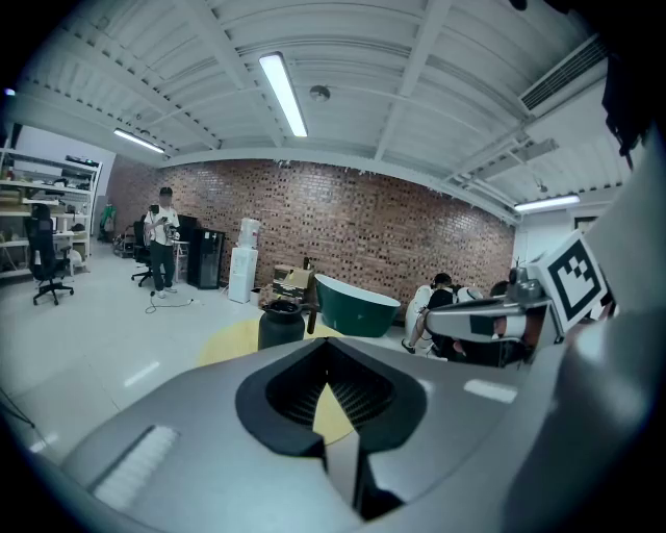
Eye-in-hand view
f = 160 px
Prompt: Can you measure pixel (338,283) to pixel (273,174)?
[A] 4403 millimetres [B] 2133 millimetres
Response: B

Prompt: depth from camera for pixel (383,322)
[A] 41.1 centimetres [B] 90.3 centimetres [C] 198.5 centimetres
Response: C

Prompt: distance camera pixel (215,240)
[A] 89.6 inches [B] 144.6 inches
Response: A

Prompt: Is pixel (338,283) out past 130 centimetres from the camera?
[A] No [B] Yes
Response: B

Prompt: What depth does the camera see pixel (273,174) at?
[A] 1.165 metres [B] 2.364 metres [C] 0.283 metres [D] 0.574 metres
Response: B

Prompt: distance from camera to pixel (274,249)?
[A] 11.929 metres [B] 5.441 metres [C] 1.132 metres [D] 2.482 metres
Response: D

